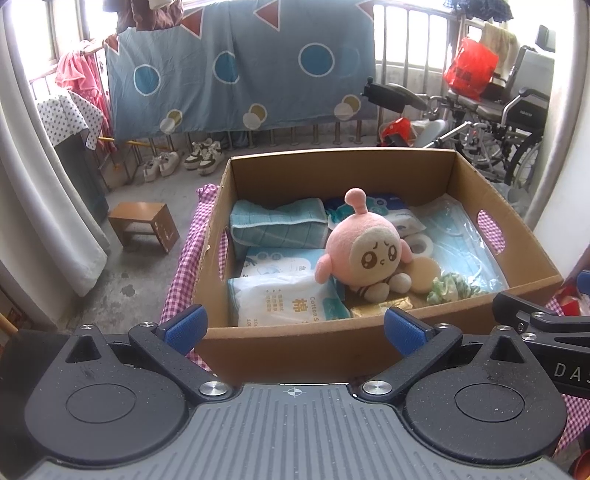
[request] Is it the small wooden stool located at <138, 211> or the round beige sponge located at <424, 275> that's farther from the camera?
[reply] small wooden stool
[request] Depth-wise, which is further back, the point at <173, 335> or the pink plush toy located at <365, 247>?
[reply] pink plush toy located at <365, 247>
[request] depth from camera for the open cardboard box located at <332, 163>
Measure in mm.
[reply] 379
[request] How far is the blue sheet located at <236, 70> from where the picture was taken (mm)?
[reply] 1325
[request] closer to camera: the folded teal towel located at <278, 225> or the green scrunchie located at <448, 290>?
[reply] green scrunchie
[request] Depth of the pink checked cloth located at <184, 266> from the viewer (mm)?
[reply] 333
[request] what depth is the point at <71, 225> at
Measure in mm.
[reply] 787
